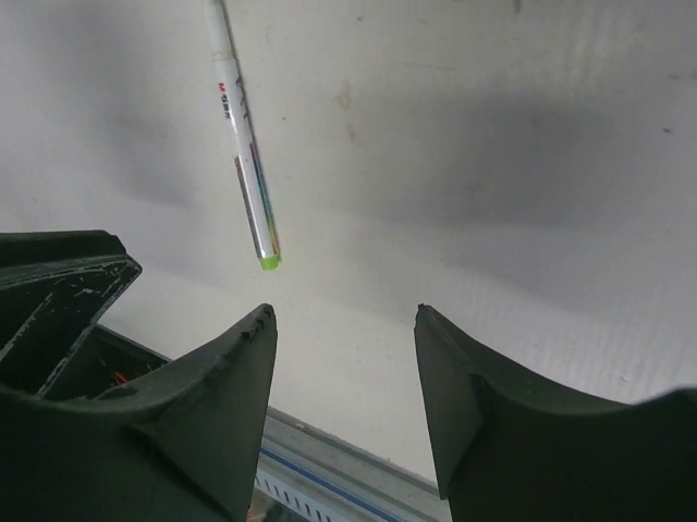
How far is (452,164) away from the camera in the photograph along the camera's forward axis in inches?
6.01

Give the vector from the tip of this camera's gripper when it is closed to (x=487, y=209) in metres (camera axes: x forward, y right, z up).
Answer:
(0.003, 0.051, 0.037)

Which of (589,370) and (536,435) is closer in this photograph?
(536,435)

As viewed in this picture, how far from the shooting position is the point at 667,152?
11.8 centimetres

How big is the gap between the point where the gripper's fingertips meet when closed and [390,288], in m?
0.05

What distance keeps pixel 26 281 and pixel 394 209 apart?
14.8cm

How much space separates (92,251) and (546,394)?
0.20 meters

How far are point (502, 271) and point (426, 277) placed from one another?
32 mm

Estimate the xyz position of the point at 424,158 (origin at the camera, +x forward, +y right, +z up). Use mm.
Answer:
(158, 28, 39)

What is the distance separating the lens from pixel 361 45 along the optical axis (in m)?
0.15

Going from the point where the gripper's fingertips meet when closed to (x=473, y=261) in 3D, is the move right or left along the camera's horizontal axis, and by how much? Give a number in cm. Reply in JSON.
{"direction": "right", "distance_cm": 4.9}

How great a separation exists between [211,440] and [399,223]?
0.12m

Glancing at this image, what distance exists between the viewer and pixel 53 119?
0.29m

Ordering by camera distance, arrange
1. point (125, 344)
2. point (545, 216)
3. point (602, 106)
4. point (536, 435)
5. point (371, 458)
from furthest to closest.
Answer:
point (125, 344) > point (371, 458) > point (545, 216) > point (602, 106) > point (536, 435)

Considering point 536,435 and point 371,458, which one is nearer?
point 536,435

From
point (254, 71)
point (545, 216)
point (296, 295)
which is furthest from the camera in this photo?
point (296, 295)

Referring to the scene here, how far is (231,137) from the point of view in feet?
0.66

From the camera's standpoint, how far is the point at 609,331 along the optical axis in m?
0.15

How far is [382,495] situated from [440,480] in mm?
189

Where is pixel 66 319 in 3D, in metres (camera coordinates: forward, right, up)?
(0.182, -0.123, -0.024)

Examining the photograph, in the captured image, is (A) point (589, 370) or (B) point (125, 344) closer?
(A) point (589, 370)

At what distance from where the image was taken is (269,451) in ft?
1.09

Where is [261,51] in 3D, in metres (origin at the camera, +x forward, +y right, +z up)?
(0.176, -0.037, 0.089)

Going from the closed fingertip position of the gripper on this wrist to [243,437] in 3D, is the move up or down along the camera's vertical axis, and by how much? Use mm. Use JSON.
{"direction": "down", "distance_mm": 24}

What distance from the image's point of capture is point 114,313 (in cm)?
38.0

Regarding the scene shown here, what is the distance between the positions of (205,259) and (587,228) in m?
0.21

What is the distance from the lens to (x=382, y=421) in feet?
0.78
